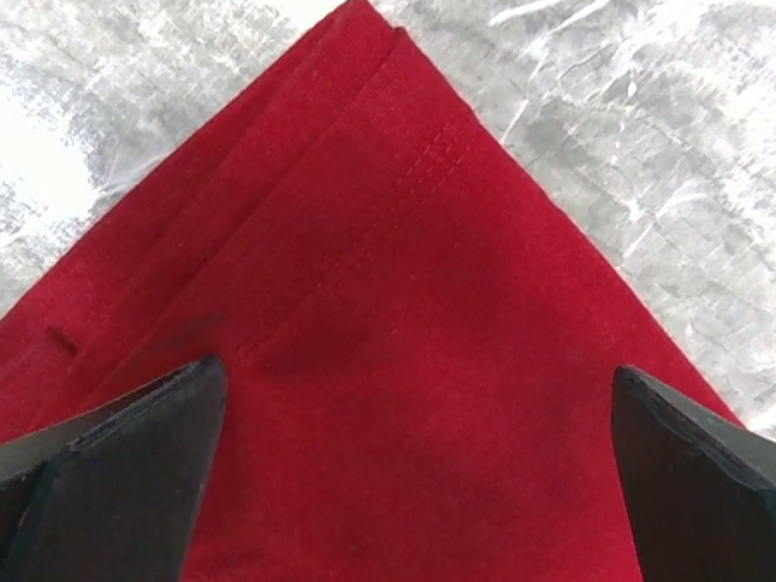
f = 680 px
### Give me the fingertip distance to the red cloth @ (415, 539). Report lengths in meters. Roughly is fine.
0.06

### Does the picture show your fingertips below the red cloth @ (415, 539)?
no

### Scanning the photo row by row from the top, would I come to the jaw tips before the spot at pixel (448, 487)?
yes

